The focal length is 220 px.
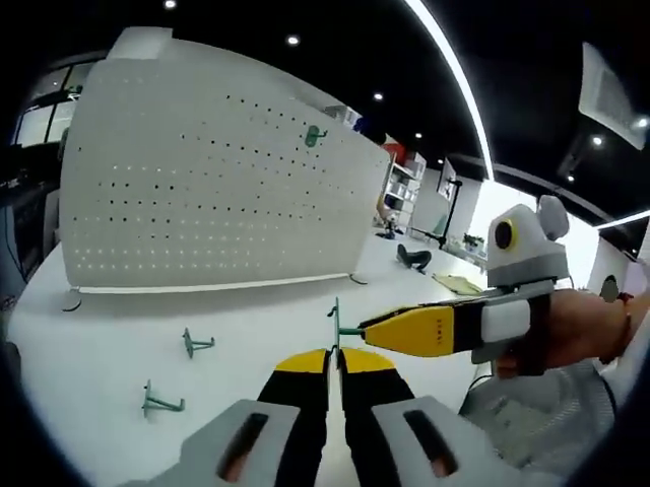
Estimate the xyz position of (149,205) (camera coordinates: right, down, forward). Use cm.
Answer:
(-26.8, -6.4, 23.1)

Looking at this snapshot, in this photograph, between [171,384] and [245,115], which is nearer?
[171,384]

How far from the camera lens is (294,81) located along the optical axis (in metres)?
2.397

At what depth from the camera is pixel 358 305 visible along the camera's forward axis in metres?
0.463

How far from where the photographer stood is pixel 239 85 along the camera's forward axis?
0.801 ft

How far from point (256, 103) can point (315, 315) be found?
1.270 feet

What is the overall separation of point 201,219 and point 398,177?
4.803 m

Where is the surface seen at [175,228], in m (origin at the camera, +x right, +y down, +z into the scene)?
(-0.244, -0.031, 0.274)

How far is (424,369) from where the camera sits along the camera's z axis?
0.288 m

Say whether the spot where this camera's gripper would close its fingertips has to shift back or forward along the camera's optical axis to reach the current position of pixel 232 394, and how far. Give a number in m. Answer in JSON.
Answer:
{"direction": "forward", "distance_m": 0.052}

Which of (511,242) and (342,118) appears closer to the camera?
(511,242)

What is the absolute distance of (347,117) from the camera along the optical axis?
8.710ft

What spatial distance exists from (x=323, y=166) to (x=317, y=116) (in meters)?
0.108

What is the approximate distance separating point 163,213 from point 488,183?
243.78 inches

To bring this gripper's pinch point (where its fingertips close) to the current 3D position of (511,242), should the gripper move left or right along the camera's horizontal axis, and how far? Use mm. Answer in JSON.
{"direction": "right", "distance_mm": 143}

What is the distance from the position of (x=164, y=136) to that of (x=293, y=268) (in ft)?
1.220

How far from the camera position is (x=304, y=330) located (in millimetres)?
333

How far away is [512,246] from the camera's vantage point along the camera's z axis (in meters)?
0.121

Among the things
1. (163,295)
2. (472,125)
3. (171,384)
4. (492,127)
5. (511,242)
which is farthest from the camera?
(472,125)

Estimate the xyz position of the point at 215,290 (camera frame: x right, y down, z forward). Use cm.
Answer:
(-21.3, 7.9, 35.6)

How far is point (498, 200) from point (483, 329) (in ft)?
19.188

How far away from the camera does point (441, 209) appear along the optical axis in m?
4.789

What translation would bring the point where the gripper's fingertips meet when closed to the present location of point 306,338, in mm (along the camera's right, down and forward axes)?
(-34, 90, 189)

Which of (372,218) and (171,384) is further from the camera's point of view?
(372,218)

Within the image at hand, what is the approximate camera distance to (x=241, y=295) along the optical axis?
14.69 inches

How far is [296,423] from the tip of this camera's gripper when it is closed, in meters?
0.078

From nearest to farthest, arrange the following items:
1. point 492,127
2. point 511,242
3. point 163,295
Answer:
point 511,242
point 163,295
point 492,127
